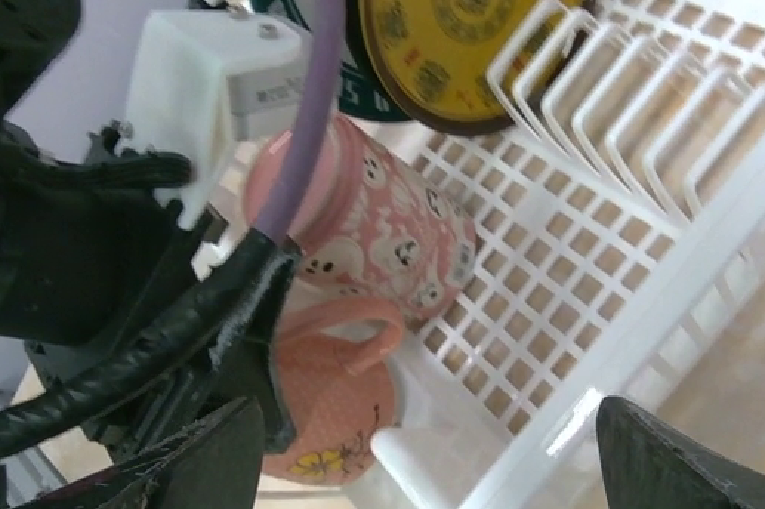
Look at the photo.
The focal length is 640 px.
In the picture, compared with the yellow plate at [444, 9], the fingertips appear lower.
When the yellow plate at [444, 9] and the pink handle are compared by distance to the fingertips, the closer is the pink handle.
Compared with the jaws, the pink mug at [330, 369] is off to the left.
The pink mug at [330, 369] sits 311 millimetres from the camera.
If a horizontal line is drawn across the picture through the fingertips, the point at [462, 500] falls below it.
